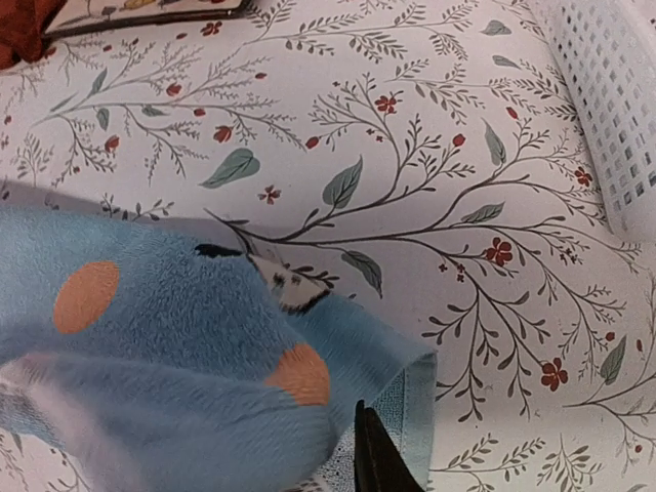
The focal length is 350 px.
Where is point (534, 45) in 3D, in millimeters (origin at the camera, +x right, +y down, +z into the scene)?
(163, -157, 214)

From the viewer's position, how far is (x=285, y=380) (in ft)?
0.460

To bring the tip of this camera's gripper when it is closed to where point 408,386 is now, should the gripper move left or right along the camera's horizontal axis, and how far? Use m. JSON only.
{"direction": "right", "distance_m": 0.035}

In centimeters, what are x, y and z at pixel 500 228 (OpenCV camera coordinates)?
(9.2, -0.8, 17.4)

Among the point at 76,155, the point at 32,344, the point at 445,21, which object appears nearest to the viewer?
the point at 32,344

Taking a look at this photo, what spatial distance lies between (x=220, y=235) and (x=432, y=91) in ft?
0.494

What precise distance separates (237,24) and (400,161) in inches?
6.21

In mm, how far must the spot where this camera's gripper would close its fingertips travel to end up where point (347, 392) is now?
50

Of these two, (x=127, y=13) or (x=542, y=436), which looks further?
(x=127, y=13)

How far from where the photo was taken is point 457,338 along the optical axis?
6.26 inches

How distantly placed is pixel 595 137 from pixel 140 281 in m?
0.273

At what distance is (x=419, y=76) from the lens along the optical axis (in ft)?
0.654

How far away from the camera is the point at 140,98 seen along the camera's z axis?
195 millimetres

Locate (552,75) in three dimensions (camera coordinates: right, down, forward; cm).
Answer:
(16.9, -12.7, 20.6)

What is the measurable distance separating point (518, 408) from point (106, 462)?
21.7cm

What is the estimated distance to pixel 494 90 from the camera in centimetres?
19.9

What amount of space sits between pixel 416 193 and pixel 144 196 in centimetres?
15.0

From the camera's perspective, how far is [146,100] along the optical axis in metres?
0.194

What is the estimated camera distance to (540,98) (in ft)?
0.652

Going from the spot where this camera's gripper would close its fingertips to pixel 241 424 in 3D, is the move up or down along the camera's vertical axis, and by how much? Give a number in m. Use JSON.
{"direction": "down", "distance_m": 0.027}

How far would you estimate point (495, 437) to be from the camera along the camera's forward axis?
0.477ft

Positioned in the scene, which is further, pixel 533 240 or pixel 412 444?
pixel 533 240

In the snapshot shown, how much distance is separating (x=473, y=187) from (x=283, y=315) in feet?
0.397

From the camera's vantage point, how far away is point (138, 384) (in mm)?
139

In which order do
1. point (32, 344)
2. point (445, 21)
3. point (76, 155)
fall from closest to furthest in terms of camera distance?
point (32, 344)
point (76, 155)
point (445, 21)

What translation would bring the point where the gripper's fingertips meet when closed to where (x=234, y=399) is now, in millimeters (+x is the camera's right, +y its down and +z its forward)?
(-43, 15, 45)
